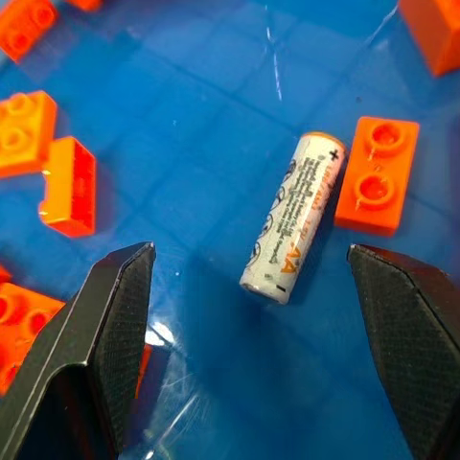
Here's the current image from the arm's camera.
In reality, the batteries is 0.014 m wide.
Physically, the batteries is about 0.052 m in length.
